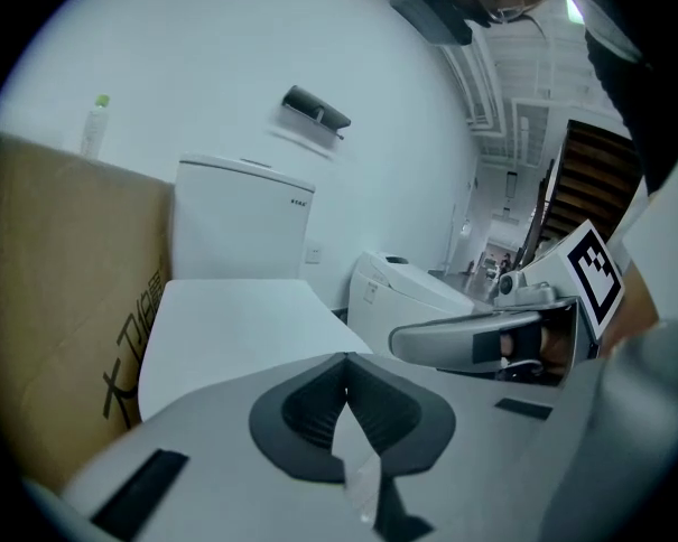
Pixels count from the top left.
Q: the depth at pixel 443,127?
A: Roughly 116.6 cm.
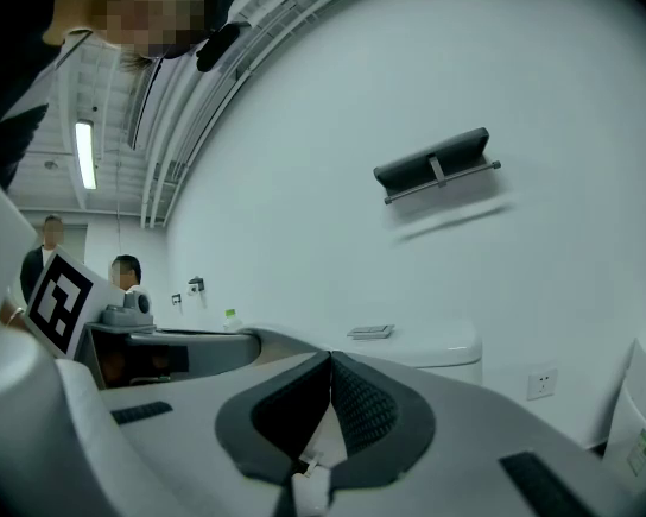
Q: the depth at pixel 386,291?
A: Roughly 48.0 cm.
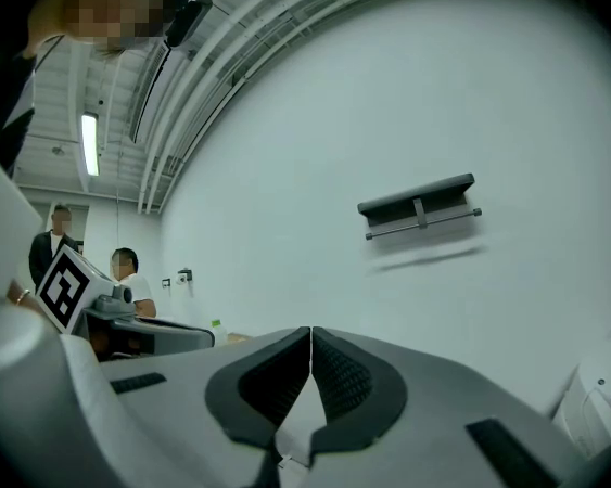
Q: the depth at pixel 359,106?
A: Roughly 49.3 cm.
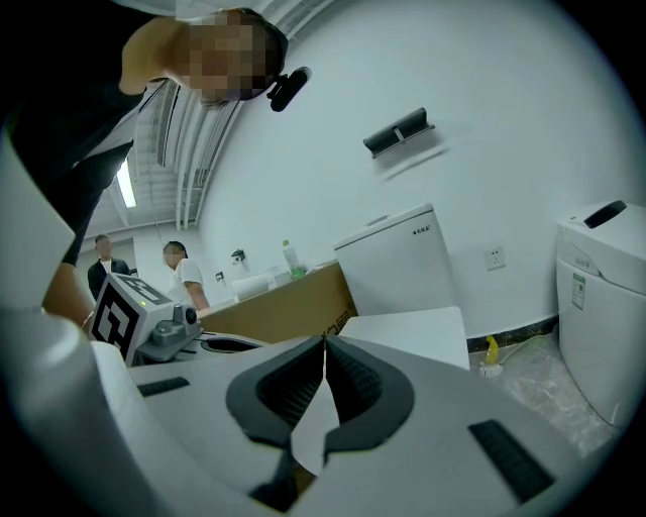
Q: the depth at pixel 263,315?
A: Roughly 33.7 cm.
